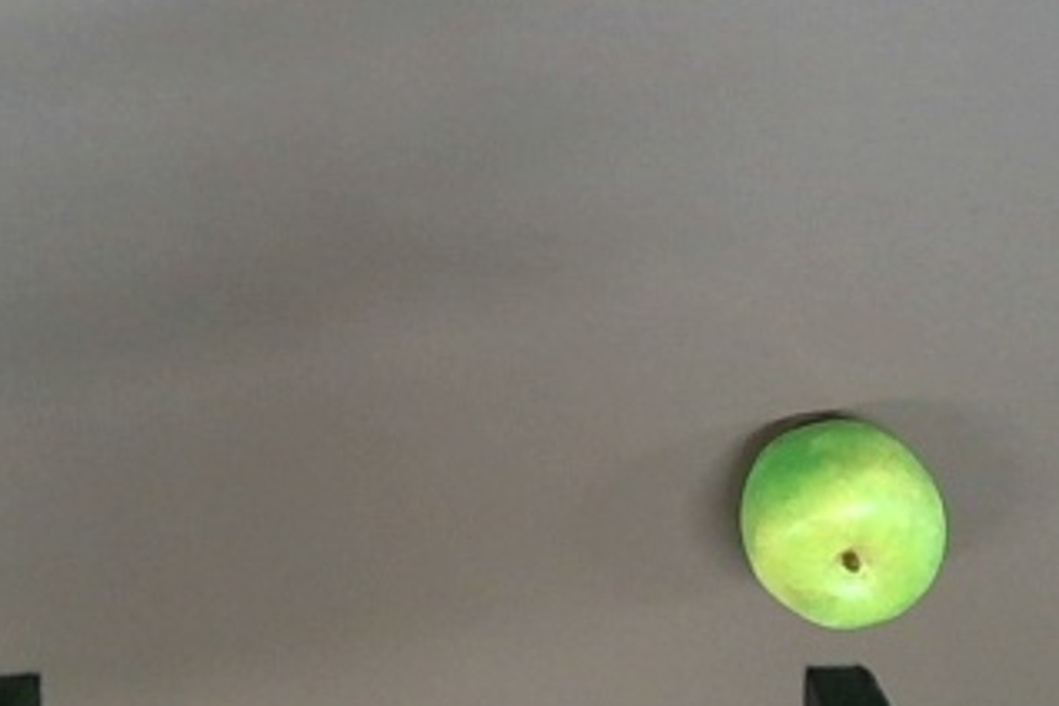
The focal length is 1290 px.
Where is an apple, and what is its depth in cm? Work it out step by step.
Pixel: (840, 504)
Edge pixels: (842, 417), (842, 627)
Apparent span = 627 − 417 = 210 px
True span ≈ 8.4 cm
Depth = focal length × true span / apparent span = 1290 × 8.4 / 210 = 51.6 cm
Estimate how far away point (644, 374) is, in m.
0.558
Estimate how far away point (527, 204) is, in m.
0.533
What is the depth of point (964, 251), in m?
0.537
